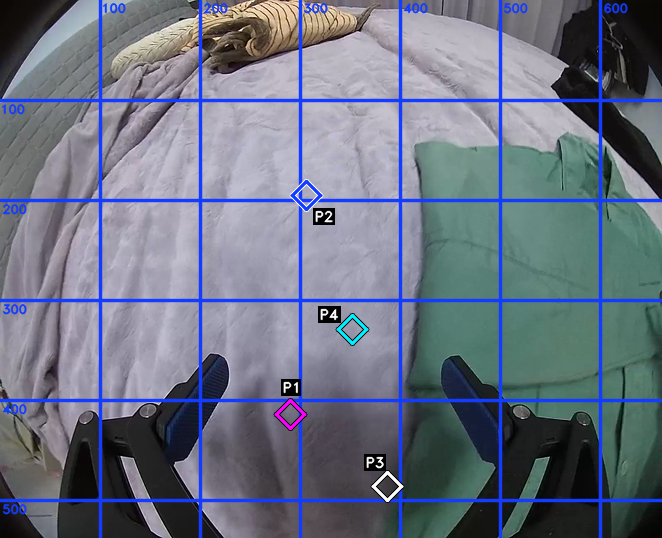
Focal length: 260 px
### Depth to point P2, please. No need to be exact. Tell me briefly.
I'd say 0.22 m.

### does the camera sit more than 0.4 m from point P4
no

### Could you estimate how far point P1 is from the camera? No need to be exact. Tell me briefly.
About 0.15 m from the camera.

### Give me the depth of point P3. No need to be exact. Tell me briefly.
I'd estimate 0.12 m.

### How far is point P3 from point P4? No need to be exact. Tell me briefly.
The distance is about 0.11 m.

